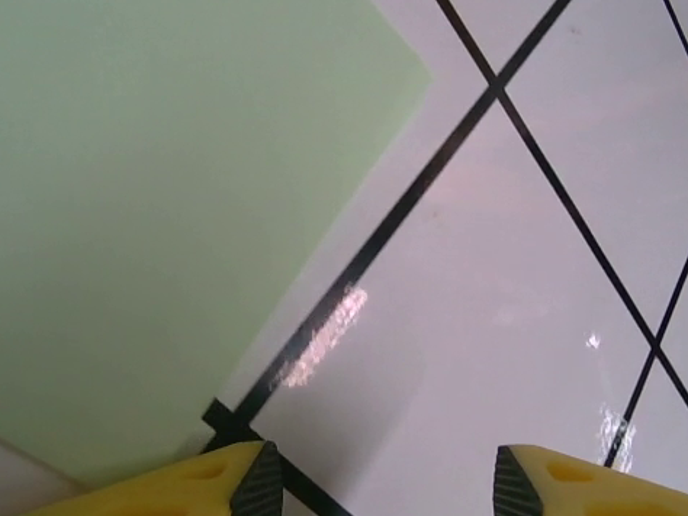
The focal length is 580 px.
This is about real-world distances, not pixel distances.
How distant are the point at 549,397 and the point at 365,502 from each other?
0.060m

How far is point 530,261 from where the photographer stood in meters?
0.143

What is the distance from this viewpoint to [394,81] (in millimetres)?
121

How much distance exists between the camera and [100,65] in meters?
0.088

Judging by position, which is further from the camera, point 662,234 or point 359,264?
point 662,234

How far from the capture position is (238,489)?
0.074 metres

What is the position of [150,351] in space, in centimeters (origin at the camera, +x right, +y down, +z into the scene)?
(-3.0, 1.4, 9.0)

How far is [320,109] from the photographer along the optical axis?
0.110 meters

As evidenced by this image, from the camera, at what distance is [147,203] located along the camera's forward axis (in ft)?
0.299

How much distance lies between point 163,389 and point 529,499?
56mm

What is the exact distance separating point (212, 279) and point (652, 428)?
0.149m

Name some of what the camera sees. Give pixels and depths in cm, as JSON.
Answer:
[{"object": "paper", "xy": [137, 187], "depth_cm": 9.0}]

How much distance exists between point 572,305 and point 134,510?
121mm

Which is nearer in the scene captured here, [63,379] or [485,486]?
[63,379]

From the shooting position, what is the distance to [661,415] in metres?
0.176

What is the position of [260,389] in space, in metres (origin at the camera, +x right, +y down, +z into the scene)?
(-0.014, 0.023, 0.100)

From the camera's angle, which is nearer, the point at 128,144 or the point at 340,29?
the point at 128,144

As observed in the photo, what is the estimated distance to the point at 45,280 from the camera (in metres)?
0.083
